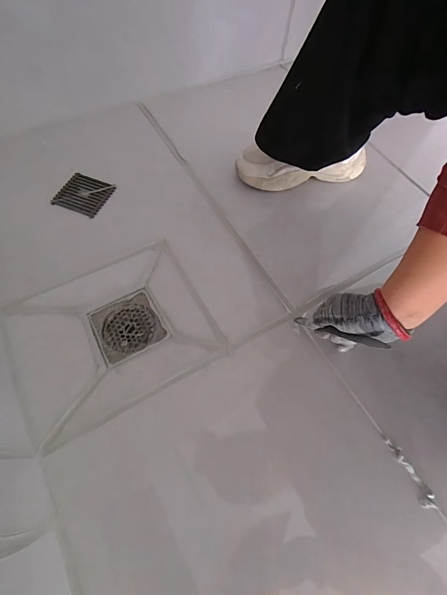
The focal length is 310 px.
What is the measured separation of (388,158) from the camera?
2.166ft

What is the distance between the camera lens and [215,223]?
21.66 inches

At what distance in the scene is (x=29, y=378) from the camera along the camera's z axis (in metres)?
0.419

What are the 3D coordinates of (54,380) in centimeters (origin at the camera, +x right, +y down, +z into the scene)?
(-23.0, 11.3, 42.1)

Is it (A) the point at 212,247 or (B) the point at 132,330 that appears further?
(A) the point at 212,247

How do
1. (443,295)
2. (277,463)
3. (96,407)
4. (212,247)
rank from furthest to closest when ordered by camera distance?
(277,463)
(212,247)
(96,407)
(443,295)

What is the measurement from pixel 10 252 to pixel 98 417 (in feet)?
1.057

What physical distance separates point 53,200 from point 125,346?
0.306m

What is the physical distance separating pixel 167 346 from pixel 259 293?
0.539ft

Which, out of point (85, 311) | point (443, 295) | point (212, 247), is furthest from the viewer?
point (212, 247)

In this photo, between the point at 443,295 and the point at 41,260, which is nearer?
the point at 443,295

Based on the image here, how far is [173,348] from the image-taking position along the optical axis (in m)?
0.446

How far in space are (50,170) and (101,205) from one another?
0.131 m

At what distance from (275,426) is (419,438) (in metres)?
0.509

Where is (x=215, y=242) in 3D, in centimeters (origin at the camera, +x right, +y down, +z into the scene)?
(-1.4, -9.5, 53.2)

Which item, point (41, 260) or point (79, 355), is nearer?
point (79, 355)

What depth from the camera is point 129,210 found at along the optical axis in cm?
55.6

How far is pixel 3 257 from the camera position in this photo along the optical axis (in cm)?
50.7

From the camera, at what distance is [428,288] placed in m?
0.319

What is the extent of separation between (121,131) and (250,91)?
34.7cm

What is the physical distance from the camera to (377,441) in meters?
0.405

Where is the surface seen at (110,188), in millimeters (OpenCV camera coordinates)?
(-209, -202, 572)

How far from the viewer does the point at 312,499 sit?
74.6 centimetres
